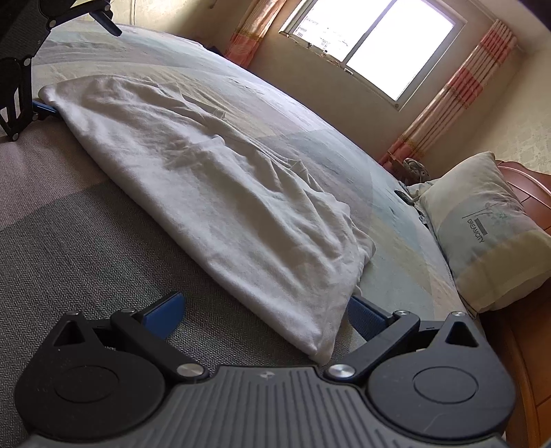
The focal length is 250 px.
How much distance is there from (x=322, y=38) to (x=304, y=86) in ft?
1.97

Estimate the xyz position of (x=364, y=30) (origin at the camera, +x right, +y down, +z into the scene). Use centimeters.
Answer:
(95.6, -201.1, 175.8)

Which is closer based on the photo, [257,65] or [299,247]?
[299,247]

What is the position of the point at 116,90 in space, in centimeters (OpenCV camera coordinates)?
(-20.0, -19.5, 25.8)

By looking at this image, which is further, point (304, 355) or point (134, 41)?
point (134, 41)

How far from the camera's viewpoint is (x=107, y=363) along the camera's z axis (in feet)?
0.17

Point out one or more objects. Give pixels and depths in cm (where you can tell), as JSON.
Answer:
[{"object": "white garment", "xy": [214, 193], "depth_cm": 23.2}, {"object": "pale bed sheet", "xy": [276, 121]}, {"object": "grey blanket", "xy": [86, 248], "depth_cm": 12.8}, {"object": "wooden headboard", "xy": [527, 179]}, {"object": "pillow", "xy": [482, 227], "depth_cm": 51.1}]

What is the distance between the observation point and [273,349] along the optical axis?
155 millimetres

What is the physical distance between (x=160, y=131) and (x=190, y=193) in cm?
10.1

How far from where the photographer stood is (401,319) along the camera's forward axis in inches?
3.14

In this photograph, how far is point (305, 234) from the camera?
0.803 feet

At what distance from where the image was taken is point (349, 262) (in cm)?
23.8

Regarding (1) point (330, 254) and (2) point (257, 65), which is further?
(2) point (257, 65)

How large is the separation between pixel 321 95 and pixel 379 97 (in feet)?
1.83

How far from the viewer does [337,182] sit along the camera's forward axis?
47.8 centimetres

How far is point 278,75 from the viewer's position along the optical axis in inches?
85.25

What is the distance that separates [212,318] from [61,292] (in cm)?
9.1

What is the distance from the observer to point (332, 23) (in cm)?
183.2
